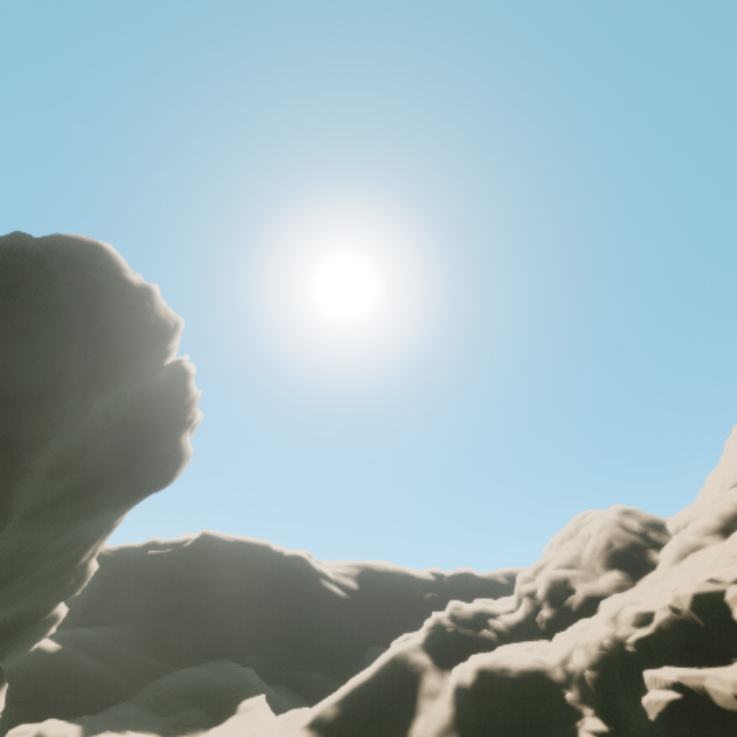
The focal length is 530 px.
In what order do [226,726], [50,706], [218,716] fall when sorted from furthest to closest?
[50,706] → [218,716] → [226,726]

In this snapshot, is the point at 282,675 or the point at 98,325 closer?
the point at 98,325

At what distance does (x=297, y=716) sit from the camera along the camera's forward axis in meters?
28.8

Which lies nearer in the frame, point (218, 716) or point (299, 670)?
point (218, 716)

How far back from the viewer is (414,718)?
26.7 metres

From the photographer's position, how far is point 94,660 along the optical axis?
3583 cm

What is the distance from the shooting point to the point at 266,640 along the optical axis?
47.4 metres

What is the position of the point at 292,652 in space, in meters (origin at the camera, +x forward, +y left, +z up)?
(46.84, 6.95, -25.66)

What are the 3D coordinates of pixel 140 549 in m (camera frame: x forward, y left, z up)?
(48.59, 21.51, -17.14)

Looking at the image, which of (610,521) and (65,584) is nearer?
(65,584)

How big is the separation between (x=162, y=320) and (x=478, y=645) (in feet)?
84.5

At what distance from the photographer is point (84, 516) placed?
21.8m

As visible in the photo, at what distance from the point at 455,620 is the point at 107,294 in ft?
92.0

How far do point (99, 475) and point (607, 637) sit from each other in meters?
21.6

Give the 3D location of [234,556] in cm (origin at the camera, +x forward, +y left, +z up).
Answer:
(4861, 1261, -1767)

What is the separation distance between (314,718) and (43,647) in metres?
19.6

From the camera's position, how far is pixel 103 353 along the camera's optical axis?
20070 millimetres

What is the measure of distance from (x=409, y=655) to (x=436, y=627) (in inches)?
117

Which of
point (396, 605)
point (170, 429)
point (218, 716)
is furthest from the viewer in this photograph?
point (396, 605)

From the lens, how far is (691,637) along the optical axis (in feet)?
60.8

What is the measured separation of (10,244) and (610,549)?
33.0 m

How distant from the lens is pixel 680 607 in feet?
63.2

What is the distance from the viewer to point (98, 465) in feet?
70.1
